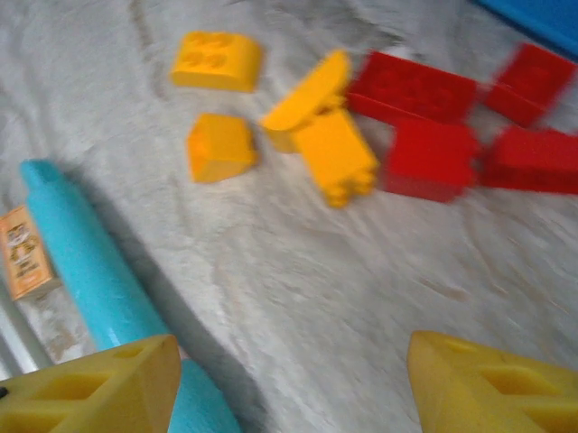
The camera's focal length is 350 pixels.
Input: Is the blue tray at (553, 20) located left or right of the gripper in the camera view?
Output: right
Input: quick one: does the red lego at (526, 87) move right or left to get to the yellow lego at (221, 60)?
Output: left
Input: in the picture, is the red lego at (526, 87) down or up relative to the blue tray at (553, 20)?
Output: down
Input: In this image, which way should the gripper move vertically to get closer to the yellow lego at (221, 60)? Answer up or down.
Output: up
